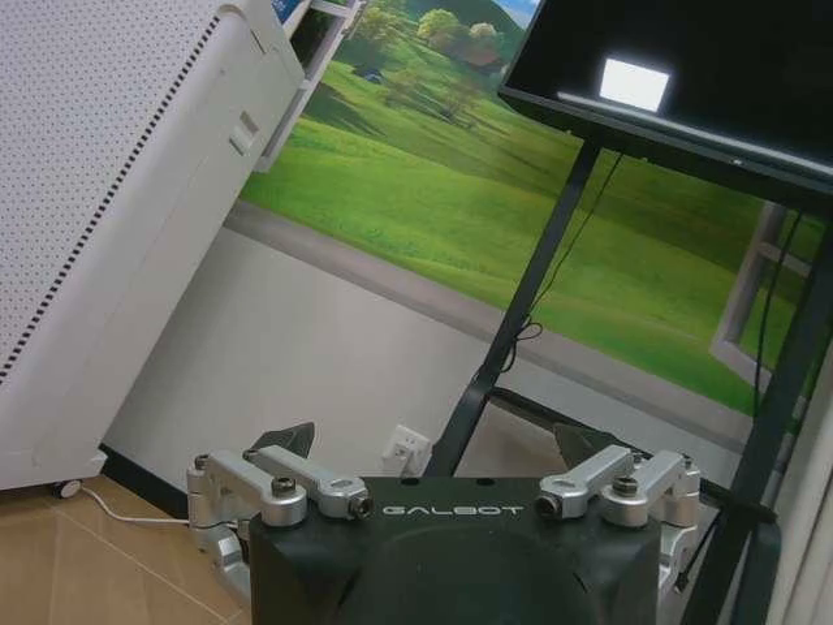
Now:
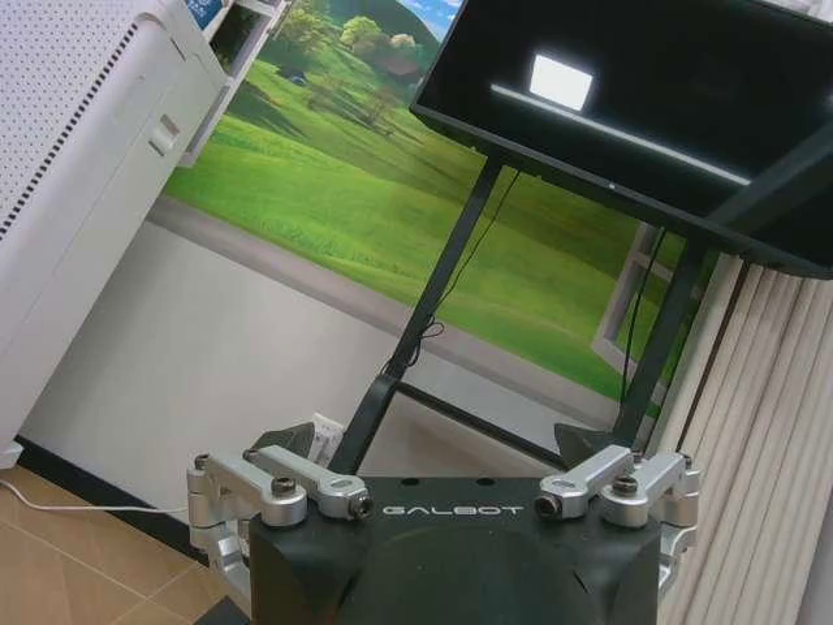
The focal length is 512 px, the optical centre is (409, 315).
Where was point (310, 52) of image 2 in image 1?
[386, 49]
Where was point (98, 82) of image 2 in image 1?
[181, 77]
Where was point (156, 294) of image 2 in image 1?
[235, 301]
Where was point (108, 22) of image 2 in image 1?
[191, 17]
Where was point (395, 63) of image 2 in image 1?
[474, 53]
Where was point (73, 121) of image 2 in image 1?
[157, 117]
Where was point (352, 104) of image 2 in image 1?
[430, 99]
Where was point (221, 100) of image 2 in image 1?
[298, 102]
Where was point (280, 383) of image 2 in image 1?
[361, 393]
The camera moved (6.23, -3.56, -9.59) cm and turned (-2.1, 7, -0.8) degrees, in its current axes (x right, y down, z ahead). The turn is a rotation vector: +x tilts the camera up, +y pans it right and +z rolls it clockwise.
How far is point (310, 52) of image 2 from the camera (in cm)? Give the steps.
Same point in image 1: (386, 49)
Lens distortion: small
Corrected for the turn = (386, 49) rotated by (2.1, -7, 0.8) degrees = (326, 20)
Disparity in y = 20 − 52 = -32 px
Pixels from centre = 20 − 315 = -295 px
Depth = (focal length × move down − pixels from centre × move ahead) ÷ disparity = (512 × (-3.56) − (-295) × (-9.59)) ÷ (-32) = (-1822.72 − 2829.05) ÷ (-32) = -4651.77 ÷ (-32) = 145.4 cm
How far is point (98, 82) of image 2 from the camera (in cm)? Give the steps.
Same point in image 1: (181, 77)
Lens distortion: small
Corrected for the turn = (181, 77) rotated by (2.1, -7, 0.8) degrees = (100, 33)
Disparity in y = 33 − 82 = -49 px
Pixels from centre = 33 − 315 = -282 px
Depth = (focal length × move down − pixels from centre × move ahead) ÷ disparity = (512 × (-3.56) − (-282) × (-9.59)) ÷ (-49) = (-1822.72 − 2704.38) ÷ (-49) = -4527.1 ÷ (-49) = 92.4 cm
